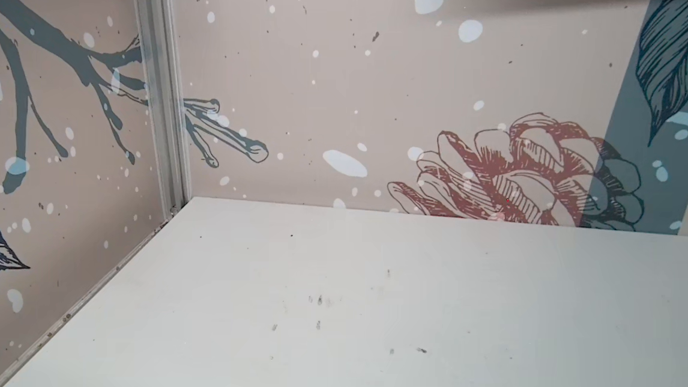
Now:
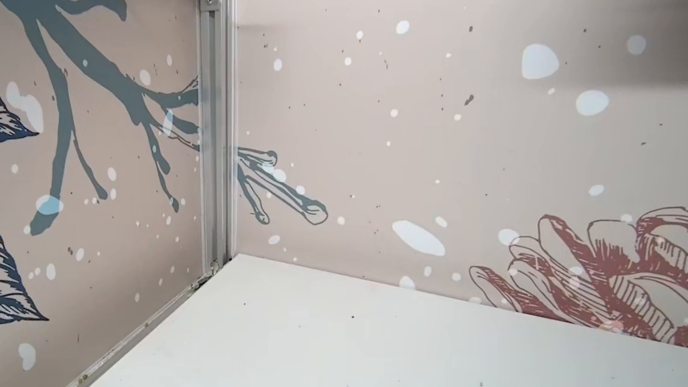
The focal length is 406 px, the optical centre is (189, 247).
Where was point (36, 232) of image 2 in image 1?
[8, 190]
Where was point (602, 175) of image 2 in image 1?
[481, 92]
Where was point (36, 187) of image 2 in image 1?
[3, 150]
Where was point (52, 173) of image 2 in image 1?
[16, 136]
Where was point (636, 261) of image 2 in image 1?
[510, 161]
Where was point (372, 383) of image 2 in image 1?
[305, 282]
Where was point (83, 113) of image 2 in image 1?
[36, 79]
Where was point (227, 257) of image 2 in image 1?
[184, 201]
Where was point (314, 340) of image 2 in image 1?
[259, 257]
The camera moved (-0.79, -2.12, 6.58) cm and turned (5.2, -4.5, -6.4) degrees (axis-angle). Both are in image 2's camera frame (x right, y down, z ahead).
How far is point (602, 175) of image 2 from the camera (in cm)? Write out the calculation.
In image 1: (481, 92)
Lens distortion: small, but non-square pixels can throw off triangulation
Depth ≈ 41.0 cm
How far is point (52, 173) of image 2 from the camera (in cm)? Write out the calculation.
In image 1: (16, 136)
Lens distortion: small, but non-square pixels can throw off triangulation
Depth ≈ 37.5 cm
